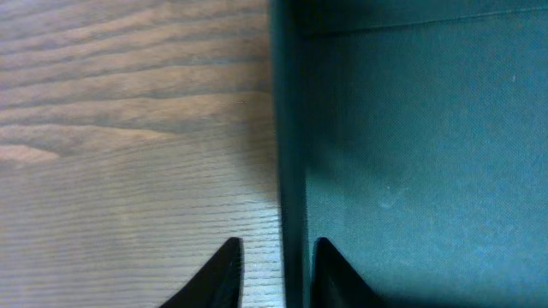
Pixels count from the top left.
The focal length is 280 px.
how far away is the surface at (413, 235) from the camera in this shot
about 0.136 m
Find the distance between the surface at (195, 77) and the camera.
about 0.148 m
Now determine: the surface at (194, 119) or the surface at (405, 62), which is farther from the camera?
the surface at (194, 119)
